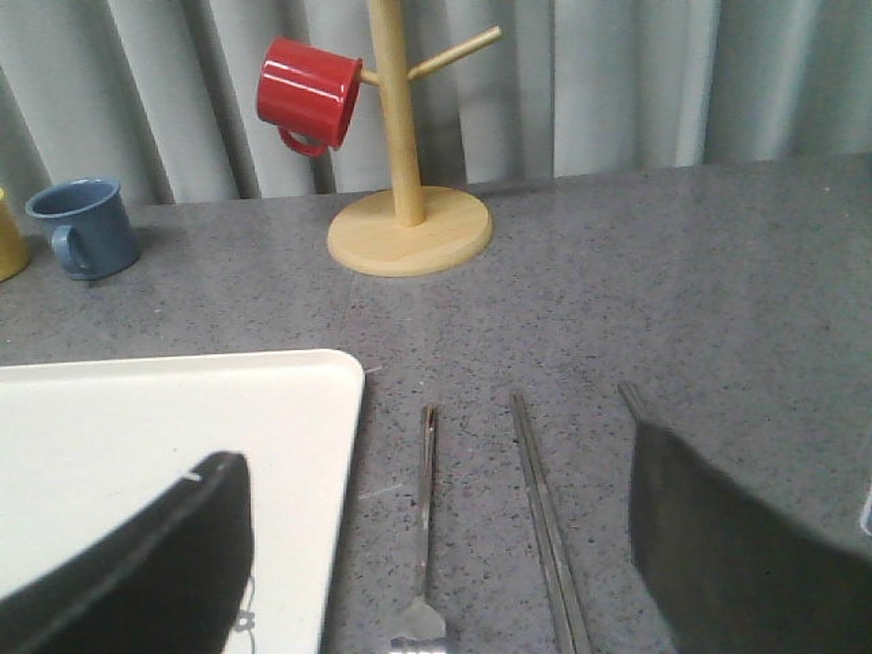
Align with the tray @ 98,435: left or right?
left

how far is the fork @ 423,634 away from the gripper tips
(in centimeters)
21.9

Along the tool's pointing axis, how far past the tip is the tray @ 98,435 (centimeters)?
27.1

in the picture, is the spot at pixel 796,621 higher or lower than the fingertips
lower

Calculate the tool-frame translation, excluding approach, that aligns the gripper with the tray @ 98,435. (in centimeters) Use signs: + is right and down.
(-21.4, 15.1)

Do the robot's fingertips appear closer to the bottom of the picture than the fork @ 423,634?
no

